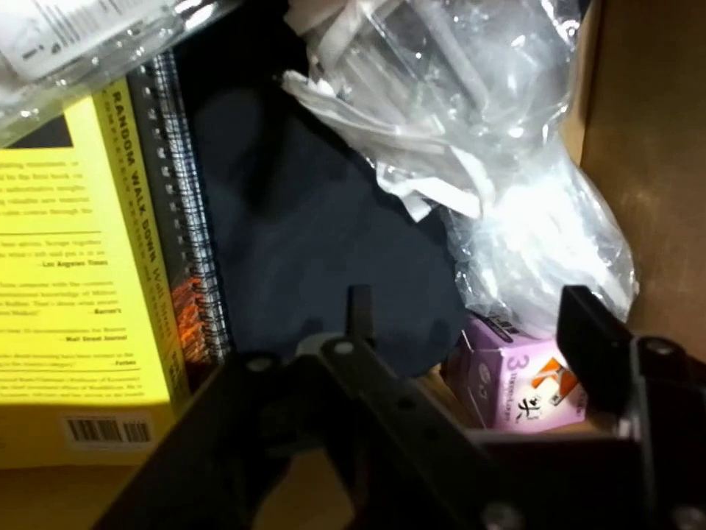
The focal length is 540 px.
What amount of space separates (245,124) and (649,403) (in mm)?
205

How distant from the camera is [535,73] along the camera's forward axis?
0.705 ft

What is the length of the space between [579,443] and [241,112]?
204 mm

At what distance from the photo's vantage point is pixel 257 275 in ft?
0.893

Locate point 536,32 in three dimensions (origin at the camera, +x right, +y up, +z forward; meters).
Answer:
(0.072, 0.091, 0.209)

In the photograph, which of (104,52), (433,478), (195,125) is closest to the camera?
(433,478)

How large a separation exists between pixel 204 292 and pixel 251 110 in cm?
8.9

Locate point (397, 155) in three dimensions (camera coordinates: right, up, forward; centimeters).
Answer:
(2.0, 4.8, 23.7)

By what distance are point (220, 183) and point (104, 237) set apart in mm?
56

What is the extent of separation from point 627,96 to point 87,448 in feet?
1.032

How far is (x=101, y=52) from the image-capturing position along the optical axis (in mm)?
176

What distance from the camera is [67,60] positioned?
0.171 meters

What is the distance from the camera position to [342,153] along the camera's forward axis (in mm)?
261

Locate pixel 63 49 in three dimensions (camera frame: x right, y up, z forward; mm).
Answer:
(-90, 67, 171)

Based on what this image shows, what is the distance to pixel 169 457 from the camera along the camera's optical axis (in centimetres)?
9.0

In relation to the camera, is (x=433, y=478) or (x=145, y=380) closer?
(x=433, y=478)

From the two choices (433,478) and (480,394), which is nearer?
(433,478)

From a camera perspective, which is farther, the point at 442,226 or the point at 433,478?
the point at 442,226

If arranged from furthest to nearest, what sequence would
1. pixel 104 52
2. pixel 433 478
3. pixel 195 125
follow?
pixel 195 125 > pixel 104 52 > pixel 433 478

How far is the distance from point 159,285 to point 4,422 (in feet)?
0.331

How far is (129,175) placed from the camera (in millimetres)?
228

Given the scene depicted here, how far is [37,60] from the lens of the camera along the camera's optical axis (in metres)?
0.171

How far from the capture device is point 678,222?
0.232 metres
